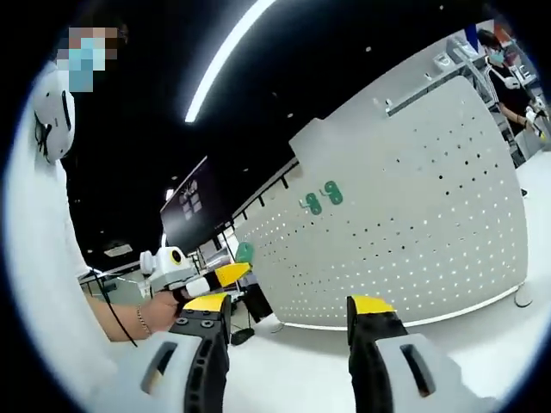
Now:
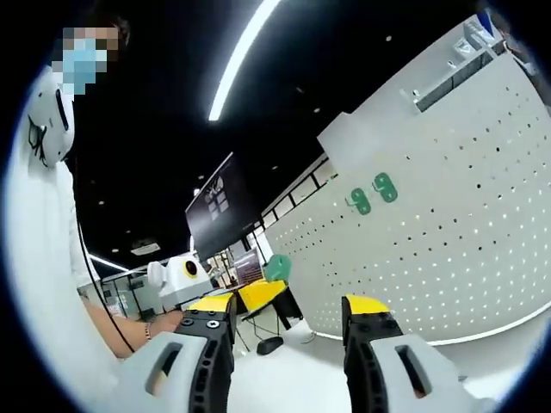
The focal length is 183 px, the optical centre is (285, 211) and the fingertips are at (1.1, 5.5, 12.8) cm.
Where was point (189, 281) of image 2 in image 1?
[176, 267]
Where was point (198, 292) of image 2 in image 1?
[183, 276]
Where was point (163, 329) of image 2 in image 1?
[154, 310]
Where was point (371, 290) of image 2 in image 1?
[339, 287]
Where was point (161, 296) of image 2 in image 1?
[151, 280]
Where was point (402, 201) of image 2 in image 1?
[360, 204]
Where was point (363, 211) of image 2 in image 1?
[315, 211]
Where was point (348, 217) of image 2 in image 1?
[304, 217]
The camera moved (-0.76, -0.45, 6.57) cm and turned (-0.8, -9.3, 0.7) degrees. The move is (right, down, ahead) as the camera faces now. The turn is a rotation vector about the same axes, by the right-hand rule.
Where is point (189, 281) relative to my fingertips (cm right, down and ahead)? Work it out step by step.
In image 1: (176, 267)
Lens distortion: too large to triangulate
Depth ~ 20.8 cm
Right of the camera ~ -12.9 cm
Down from the camera ~ 9.5 cm
Offset = (right, down, depth) - fingertips = (-12.9, 9.5, 20.8) - (1.1, 5.5, 12.8) = (-14.0, 4.0, 8.0) cm
Between the fingers? no
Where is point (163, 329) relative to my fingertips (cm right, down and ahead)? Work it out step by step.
In image 1: (154, 310)
Lens distortion: too large to triangulate
Depth ~ 16.1 cm
Right of the camera ~ -16.1 cm
Down from the camera ~ 15.5 cm
Offset = (right, down, depth) - fingertips = (-16.1, 15.5, 16.1) - (1.1, 5.5, 12.8) = (-17.2, 10.0, 3.3) cm
Between the fingers? no
